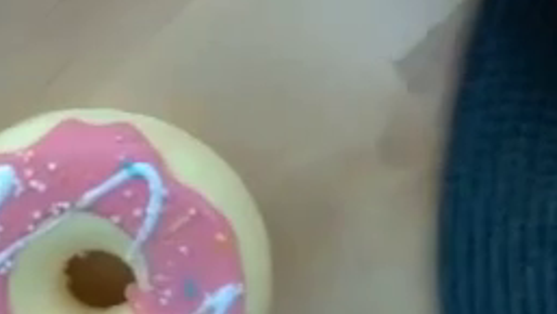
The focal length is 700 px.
<question>How far back from the lens is the pink donut @ (94,273)?
A. 11 centimeters B. 17 centimeters</question>
<answer>B. 17 centimeters</answer>
<question>Give me the range from the camera to pixel (410,11).
A. 18 centimeters B. 8 centimeters C. 4 centimeters D. 39 centimeters</question>
<answer>A. 18 centimeters</answer>
<question>Estimate how far from the lens pixel (170,120) is.
A. 37 centimeters B. 8 centimeters C. 18 centimeters</question>
<answer>C. 18 centimeters</answer>
<question>What's the as-the-crow-flies distance from the pink donut @ (94,273) to pixel (170,120)?
A. 3 centimeters B. 4 centimeters C. 2 centimeters</question>
<answer>B. 4 centimeters</answer>
<question>How far back from the lens is pixel (328,48)?
A. 133 centimeters B. 68 centimeters C. 35 centimeters D. 18 centimeters</question>
<answer>D. 18 centimeters</answer>
